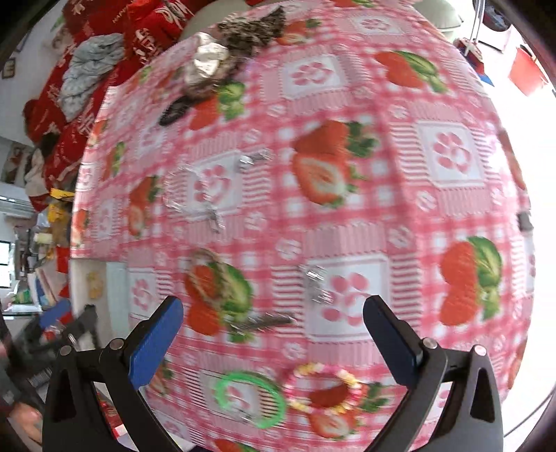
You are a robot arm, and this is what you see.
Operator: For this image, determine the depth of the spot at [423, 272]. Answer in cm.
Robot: around 14.1 cm
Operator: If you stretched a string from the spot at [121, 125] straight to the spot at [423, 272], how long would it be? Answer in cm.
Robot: around 55.0 cm
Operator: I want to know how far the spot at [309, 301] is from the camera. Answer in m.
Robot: around 0.171 m
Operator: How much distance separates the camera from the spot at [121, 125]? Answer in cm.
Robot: around 32.4 cm
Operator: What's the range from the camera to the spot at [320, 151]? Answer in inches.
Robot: around 7.1 in
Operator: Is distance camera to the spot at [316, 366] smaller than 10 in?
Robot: yes
